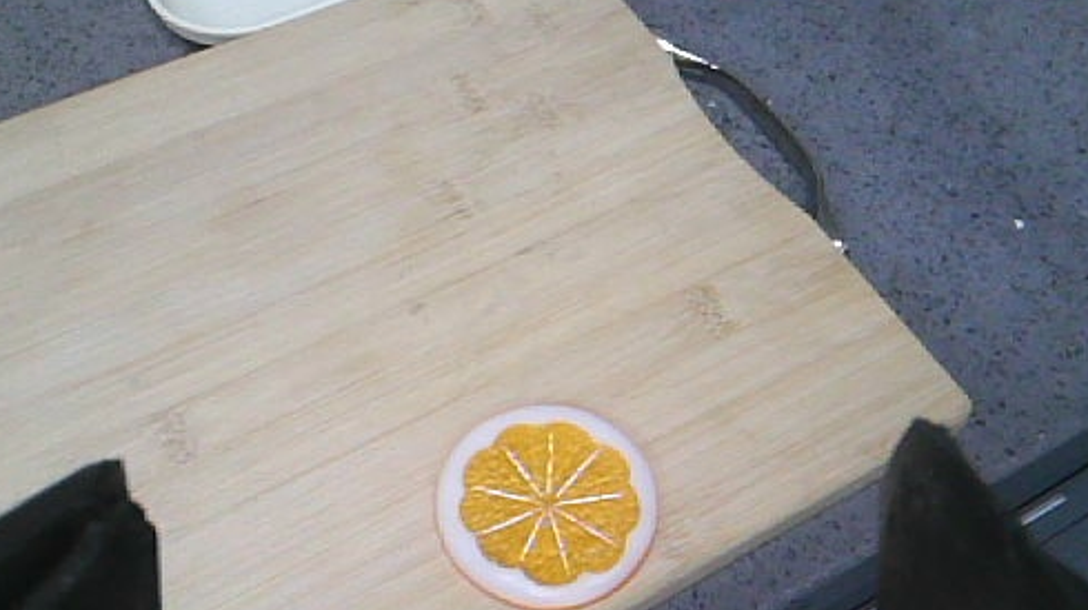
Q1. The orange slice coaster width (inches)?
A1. 2.3

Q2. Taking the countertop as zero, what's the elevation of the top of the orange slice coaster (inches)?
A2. 0.7

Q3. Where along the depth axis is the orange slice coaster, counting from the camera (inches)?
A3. 11.2

